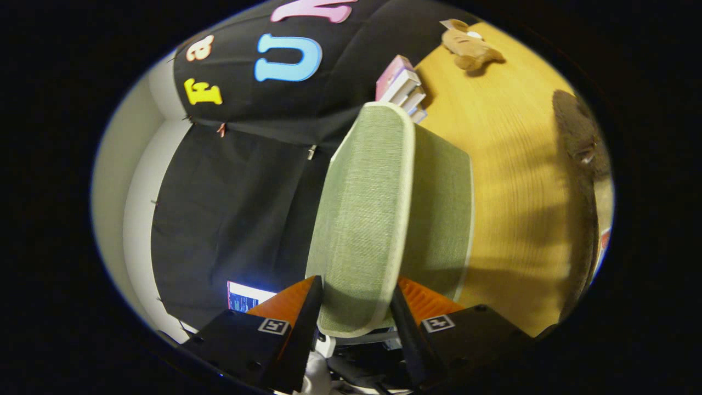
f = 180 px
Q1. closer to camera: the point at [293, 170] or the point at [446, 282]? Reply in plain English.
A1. The point at [446, 282] is closer.

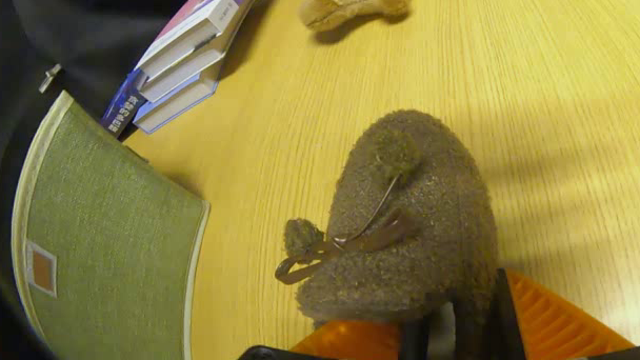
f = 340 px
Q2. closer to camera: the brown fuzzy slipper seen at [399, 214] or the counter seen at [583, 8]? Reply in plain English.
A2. The brown fuzzy slipper is closer.

